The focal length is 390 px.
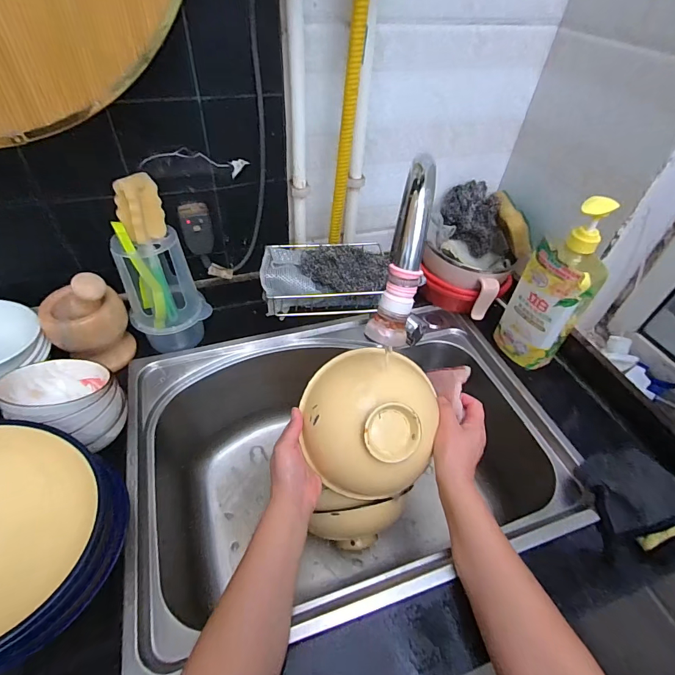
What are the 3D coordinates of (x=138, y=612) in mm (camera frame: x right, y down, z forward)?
(-201, 276, 381)

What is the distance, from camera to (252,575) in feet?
1.197

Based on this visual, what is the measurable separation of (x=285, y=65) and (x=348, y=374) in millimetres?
393

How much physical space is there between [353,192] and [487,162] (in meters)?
0.264

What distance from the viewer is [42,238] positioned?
53.1cm

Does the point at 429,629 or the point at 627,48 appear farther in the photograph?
the point at 627,48

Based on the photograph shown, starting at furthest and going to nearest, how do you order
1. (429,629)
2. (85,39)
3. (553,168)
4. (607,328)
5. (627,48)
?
(607,328)
(553,168)
(627,48)
(429,629)
(85,39)

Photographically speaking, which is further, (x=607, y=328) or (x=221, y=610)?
(x=607, y=328)

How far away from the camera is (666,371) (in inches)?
24.92

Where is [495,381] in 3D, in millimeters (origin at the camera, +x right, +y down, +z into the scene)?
(257, 73, 636)

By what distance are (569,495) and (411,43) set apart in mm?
636

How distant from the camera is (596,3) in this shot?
52.0cm

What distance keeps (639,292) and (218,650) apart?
2.471 ft

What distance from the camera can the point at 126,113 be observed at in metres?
0.474

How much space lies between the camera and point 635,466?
0.501 m

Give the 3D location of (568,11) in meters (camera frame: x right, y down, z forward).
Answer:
(0.323, -0.456, 0.558)

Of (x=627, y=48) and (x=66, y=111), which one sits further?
(x=627, y=48)

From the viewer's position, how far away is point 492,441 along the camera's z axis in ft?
2.203

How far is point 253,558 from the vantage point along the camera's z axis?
1.238 feet

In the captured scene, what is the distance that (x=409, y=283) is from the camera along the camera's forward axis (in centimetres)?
35.2

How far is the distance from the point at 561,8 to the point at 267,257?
0.543 metres

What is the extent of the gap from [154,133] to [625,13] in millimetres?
607

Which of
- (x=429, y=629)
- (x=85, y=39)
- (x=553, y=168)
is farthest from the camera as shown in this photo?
(x=553, y=168)
